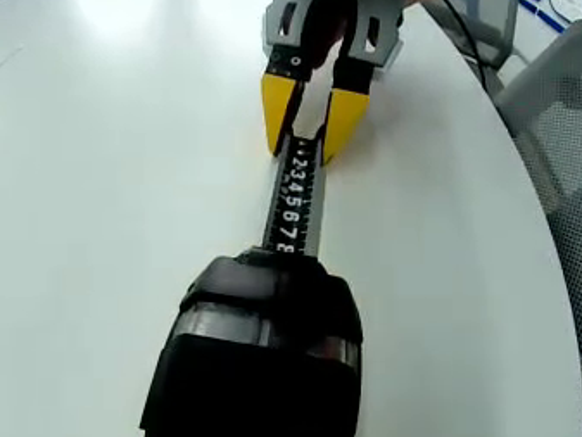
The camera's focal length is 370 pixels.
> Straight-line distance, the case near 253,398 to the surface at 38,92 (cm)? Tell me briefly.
My estimate is 36.7 centimeters.
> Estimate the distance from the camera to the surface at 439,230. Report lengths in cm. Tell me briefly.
Looks like 21.1 centimeters.
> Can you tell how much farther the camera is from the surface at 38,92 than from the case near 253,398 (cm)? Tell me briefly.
By about 22.6 centimeters.
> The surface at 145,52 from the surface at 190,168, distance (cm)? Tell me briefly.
That's roughly 20.0 centimeters.
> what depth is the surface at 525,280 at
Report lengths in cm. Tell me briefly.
It's roughly 19.8 centimeters from the lens.
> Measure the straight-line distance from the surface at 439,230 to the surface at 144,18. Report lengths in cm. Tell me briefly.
approx 44.0 centimeters
